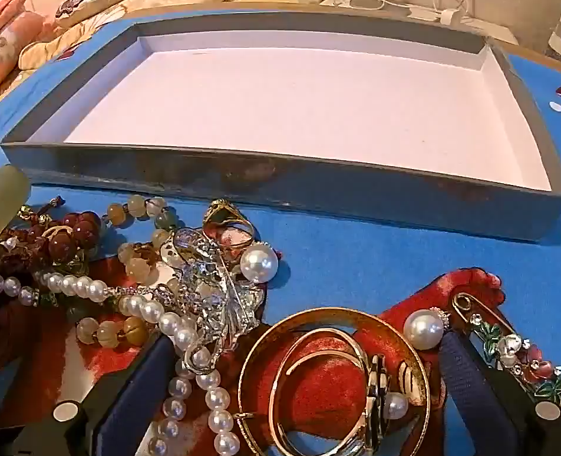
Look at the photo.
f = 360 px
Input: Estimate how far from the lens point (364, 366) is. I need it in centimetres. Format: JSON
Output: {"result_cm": 10.8}
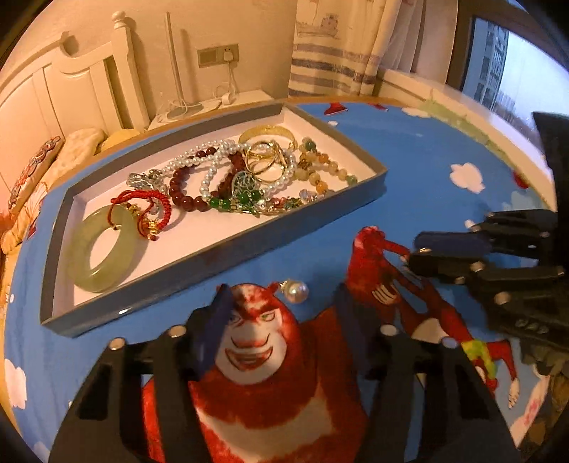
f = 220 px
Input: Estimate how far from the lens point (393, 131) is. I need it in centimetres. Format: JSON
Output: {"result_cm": 26.9}
